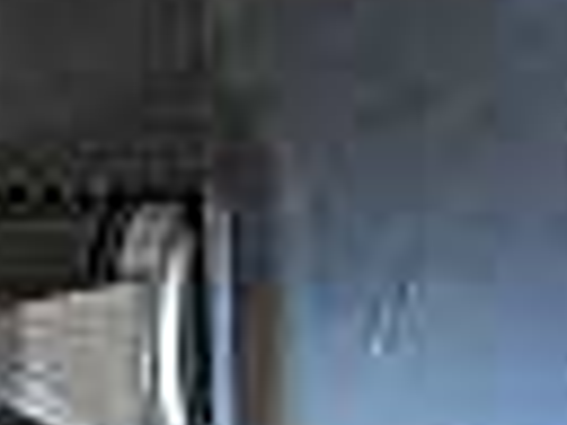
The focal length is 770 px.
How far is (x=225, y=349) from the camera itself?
37.8cm

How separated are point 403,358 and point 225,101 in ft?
0.512

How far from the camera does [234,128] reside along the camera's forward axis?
16.62 inches

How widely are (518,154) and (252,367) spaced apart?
0.166 meters

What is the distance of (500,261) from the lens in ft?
1.340

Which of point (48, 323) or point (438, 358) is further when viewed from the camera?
point (438, 358)

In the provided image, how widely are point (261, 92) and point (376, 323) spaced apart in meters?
0.131

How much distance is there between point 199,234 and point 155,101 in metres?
0.117

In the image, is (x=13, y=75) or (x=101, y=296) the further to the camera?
(x=13, y=75)

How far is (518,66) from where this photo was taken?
413 millimetres

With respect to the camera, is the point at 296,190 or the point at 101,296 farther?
the point at 296,190

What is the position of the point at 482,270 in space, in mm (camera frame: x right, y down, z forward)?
(91, 26, 409)

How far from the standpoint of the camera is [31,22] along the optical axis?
0.471m

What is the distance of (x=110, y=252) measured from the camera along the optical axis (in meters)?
0.337

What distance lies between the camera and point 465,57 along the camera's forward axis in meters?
0.416

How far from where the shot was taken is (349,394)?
40.9 cm

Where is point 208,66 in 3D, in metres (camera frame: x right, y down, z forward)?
(-0.041, -0.081, 0.428)

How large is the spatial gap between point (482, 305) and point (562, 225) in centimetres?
5.2

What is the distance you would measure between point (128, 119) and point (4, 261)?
0.145 metres

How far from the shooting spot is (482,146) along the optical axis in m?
0.413

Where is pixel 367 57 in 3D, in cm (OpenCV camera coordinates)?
(4.2, -8.1, 41.9)
